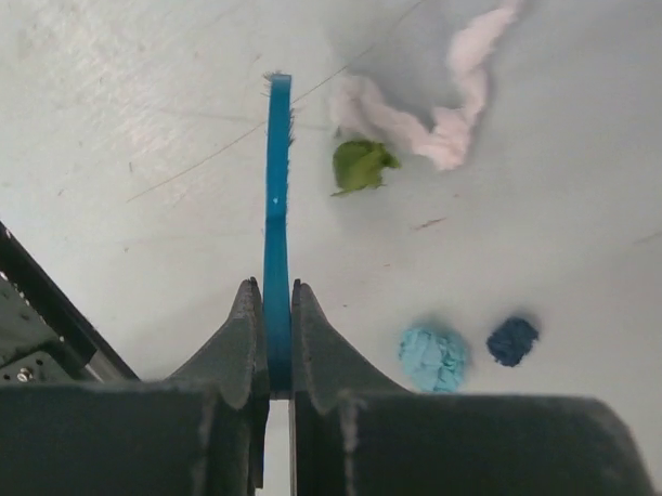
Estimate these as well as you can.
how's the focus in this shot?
it's a bit soft overall, with the scraps on the surface looking slightly blurry.
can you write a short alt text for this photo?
a dark gripper holds a thin blue strip above a pale surface with a few colourful scraps on it.
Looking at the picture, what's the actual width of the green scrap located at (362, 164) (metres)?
0.04m
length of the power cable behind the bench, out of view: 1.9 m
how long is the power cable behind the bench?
1.9 m
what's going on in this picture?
a dark gripper is closed around a blue strip over a scuffed whitish surface, where there's a pink twisted strip, a green scrap and two crumpled bluish bits.
